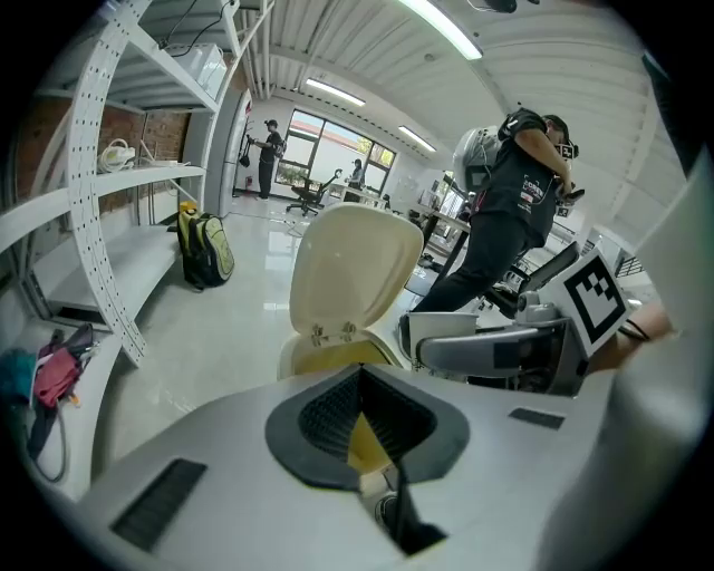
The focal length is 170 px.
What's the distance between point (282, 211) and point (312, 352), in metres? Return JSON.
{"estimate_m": 3.110}
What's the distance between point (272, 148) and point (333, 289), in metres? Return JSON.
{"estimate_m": 3.992}
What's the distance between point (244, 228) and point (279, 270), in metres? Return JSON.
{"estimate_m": 0.958}
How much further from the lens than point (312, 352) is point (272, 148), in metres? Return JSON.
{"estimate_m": 2.351}
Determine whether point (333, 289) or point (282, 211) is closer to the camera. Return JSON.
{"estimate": "point (333, 289)"}
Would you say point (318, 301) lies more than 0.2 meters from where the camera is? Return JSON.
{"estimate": true}
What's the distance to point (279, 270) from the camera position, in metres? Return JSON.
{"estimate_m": 1.143}
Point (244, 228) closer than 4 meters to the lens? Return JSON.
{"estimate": true}
